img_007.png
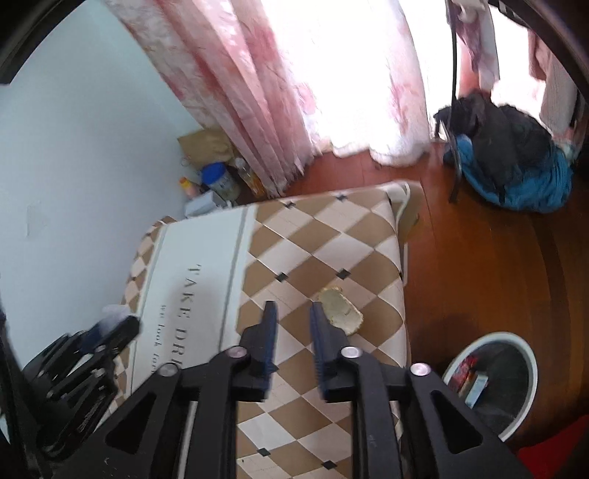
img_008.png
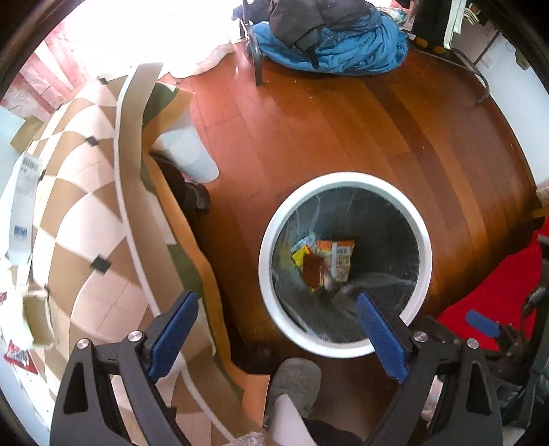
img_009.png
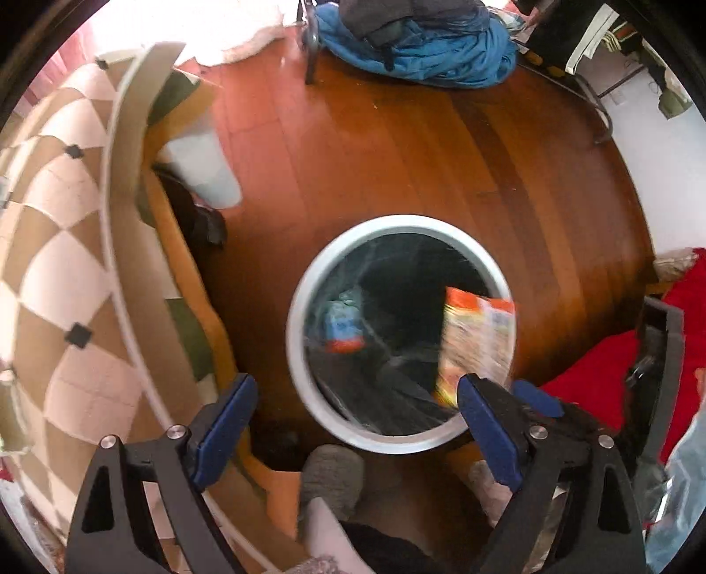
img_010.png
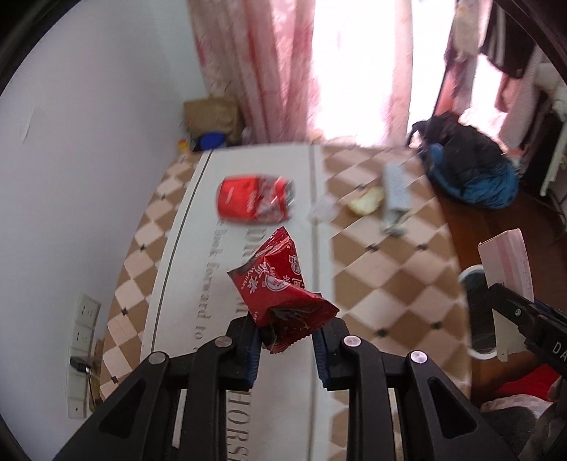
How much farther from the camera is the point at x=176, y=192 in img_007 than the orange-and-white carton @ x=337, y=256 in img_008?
54 cm

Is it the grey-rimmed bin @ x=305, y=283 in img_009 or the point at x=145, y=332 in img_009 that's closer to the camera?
the point at x=145, y=332 in img_009

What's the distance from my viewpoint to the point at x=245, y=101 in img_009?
roughly 51 cm

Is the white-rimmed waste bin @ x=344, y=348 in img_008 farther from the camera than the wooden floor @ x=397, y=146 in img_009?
no

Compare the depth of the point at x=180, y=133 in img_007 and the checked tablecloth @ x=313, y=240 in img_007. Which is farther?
the point at x=180, y=133 in img_007

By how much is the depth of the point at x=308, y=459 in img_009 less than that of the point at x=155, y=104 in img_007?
30 cm

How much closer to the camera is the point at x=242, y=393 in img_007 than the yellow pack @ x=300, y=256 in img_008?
43 cm

